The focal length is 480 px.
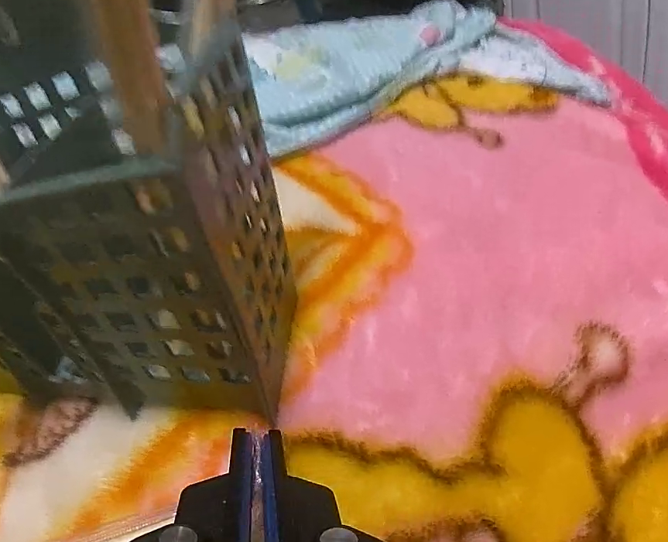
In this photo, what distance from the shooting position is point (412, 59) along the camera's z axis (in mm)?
358

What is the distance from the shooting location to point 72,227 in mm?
105

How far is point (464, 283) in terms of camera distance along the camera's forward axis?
0.656ft

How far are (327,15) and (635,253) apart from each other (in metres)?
1.051

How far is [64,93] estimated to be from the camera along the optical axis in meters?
0.150

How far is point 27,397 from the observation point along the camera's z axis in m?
0.180

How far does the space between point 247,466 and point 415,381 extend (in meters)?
0.085

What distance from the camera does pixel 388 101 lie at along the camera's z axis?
0.334m

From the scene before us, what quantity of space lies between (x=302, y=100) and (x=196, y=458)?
0.246m

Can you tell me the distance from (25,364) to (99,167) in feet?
0.282

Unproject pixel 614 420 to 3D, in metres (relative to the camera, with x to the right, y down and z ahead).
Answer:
(0.105, 0.050, 0.146)

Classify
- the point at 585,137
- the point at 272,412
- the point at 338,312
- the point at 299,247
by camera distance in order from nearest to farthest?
1. the point at 272,412
2. the point at 338,312
3. the point at 299,247
4. the point at 585,137

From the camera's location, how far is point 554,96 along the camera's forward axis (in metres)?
0.322

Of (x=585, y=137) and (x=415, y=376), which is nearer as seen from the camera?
(x=415, y=376)

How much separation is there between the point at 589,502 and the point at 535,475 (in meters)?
0.022

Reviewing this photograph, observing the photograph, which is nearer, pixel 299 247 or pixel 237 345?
pixel 237 345

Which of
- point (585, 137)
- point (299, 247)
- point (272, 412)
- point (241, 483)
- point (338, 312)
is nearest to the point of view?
point (241, 483)

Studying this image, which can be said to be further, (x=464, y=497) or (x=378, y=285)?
(x=378, y=285)

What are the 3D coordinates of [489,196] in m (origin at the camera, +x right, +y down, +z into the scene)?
(0.083, -0.041, 0.242)

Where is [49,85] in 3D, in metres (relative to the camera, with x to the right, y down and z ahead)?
(-0.104, -0.075, 0.148)

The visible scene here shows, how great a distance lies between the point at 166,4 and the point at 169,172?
92.4 centimetres

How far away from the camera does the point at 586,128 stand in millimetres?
284

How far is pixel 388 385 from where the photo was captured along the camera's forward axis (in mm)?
169
